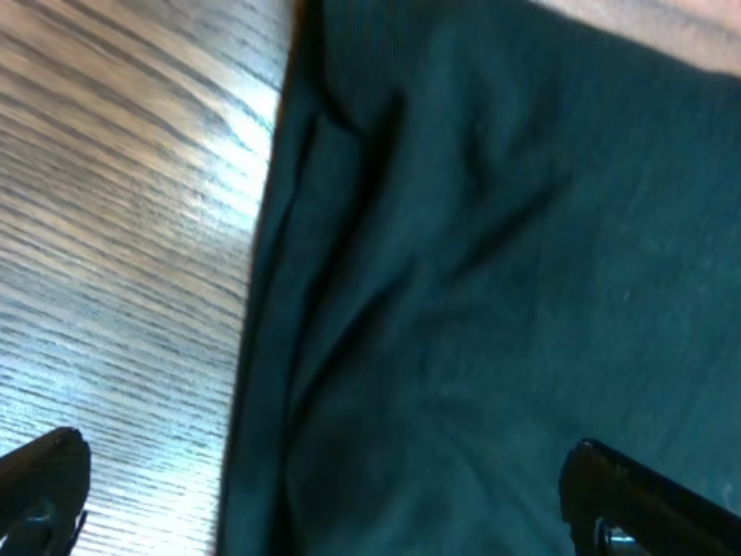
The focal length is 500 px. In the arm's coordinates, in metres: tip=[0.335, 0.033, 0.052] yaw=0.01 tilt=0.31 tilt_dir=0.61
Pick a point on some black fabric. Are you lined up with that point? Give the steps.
Black fabric: pixel (537, 271)
Going straight down, the gripper lands at: (272, 333)
Gap right in the image ≈ 0.092 m
Gap up in the image ≈ 0.014 m
Image right, in the arm's axes = (cos(yaw), sin(yaw)) = (cos(0.01), sin(0.01)) = (1.000, 0.010)
Image up, in the arm's axes = (-sin(yaw), cos(yaw)) = (-0.010, 1.000)
Move = gap right × image right + gap up × image up = 0.092 × (1.000, 0.010) + 0.014 × (-0.010, 1.000) = (0.092, 0.015) m
Target = tip + move = (0.335, 0.033) + (0.092, 0.015) = (0.427, 0.048) m
Length of the move = √(0.092² + 0.015²) = 0.093 m
Lined up (within 0.02 m)? 0.093 ≥ 0.02, so no
